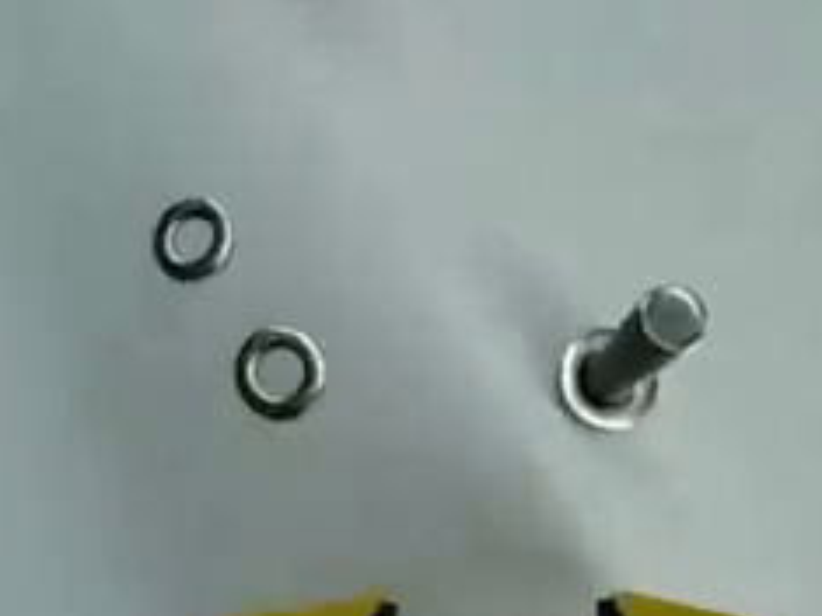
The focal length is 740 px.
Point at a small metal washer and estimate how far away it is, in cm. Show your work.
Location: (264, 400)
Edge pixels: (279, 327), (279, 418)
Apparent span = 418 - 327 = 91 px
Real span ≈ 1.9 cm
Distance from the camera = focal length × real span / apparent span = 740 × 1.9 / 91 = 15.5 cm
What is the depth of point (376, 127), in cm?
16.5
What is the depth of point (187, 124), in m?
0.166
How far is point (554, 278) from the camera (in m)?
0.155
